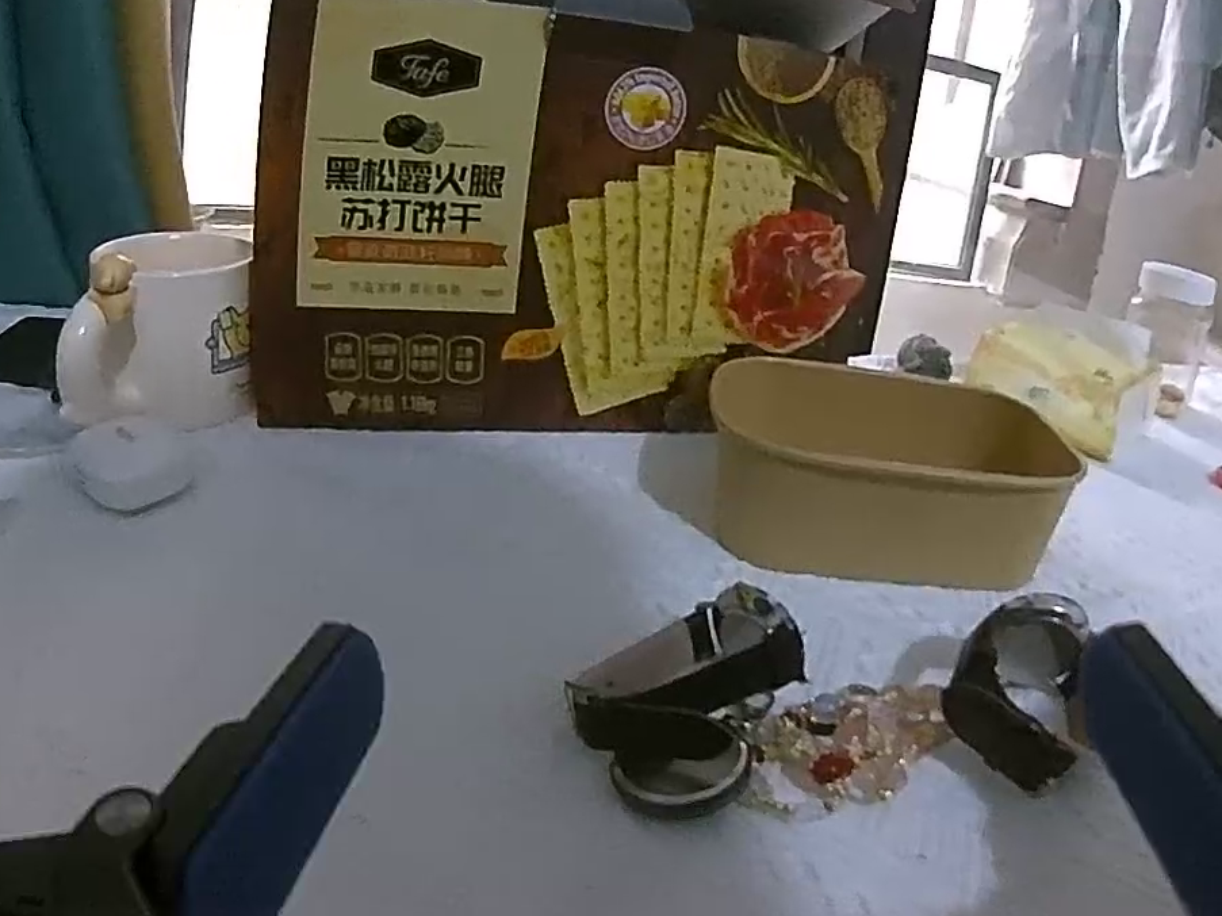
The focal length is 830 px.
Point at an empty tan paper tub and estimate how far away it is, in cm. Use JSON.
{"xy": [887, 468], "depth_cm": 30.7}
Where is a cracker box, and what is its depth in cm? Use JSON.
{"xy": [575, 223], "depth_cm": 38.8}
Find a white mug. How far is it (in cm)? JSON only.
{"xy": [161, 326], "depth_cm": 32.4}
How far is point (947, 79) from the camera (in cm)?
227.2
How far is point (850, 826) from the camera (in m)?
0.206
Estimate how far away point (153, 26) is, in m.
0.387
